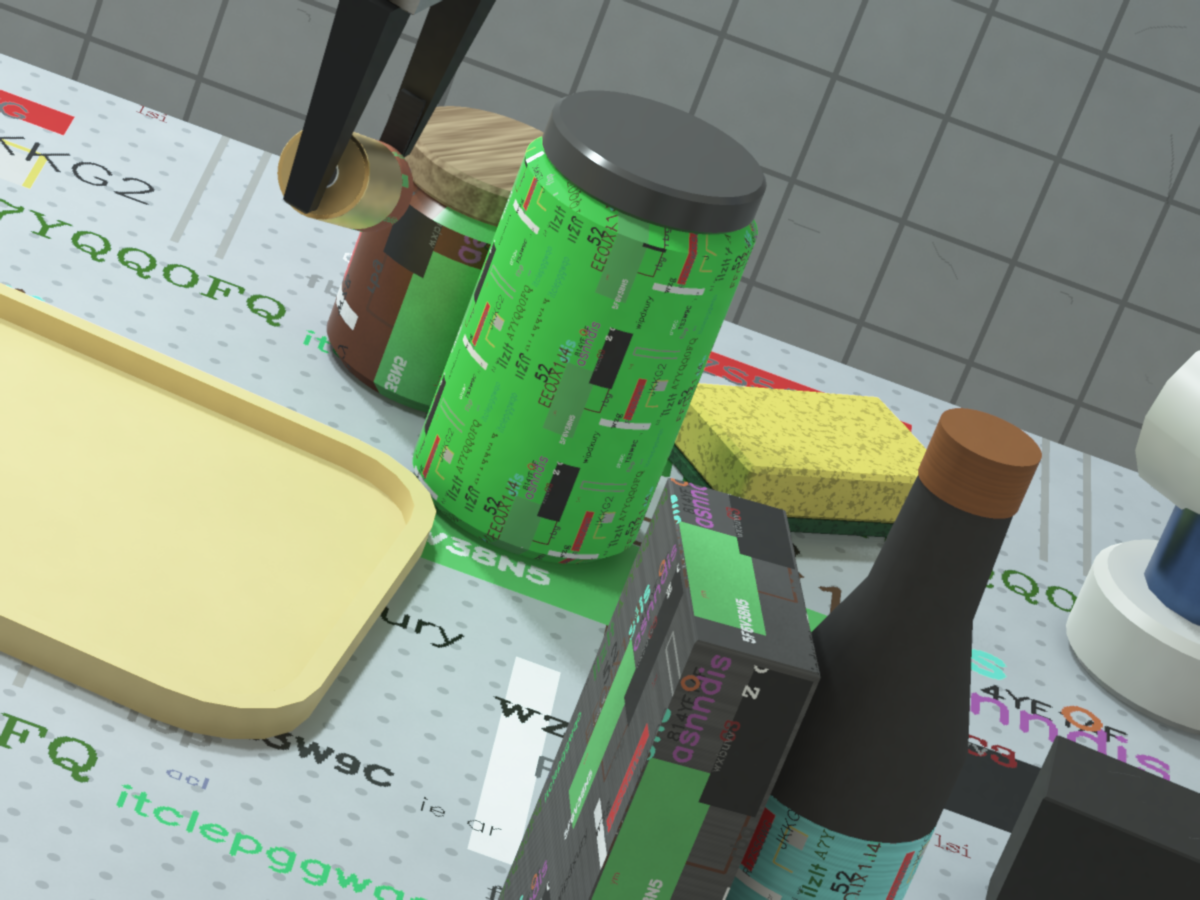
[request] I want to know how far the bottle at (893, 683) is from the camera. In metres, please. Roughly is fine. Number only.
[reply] 1.2
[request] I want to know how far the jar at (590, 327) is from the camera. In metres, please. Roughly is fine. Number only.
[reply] 1.5
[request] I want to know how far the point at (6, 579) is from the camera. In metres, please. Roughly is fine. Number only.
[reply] 1.4
